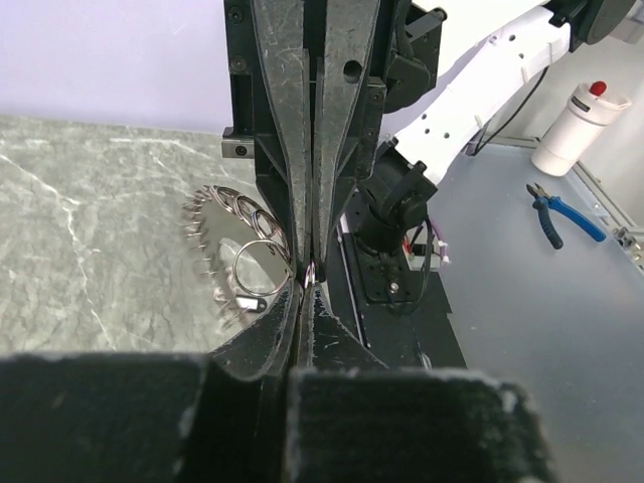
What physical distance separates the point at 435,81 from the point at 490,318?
1.106 ft

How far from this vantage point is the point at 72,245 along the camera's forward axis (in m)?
0.466

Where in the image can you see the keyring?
(229, 248)

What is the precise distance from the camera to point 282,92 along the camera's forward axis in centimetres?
14.5

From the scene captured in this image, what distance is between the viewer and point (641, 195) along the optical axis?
3.783ft

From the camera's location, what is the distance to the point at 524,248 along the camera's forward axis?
619mm

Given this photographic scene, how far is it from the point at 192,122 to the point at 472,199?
507 millimetres

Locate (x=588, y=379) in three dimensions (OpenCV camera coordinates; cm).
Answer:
(32.9, 16.7, 47.9)

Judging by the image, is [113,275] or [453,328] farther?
[453,328]

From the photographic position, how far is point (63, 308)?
413mm

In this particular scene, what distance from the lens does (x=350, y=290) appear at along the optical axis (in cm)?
50.6

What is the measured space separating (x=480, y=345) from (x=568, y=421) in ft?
0.389

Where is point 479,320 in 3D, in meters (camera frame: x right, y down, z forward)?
(0.205, 0.099, 0.506)

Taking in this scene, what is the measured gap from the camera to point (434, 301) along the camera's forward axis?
510 millimetres

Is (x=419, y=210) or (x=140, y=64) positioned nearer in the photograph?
(x=419, y=210)

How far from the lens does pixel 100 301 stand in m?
0.426

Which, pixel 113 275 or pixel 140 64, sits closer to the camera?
pixel 113 275

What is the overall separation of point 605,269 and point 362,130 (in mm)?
626
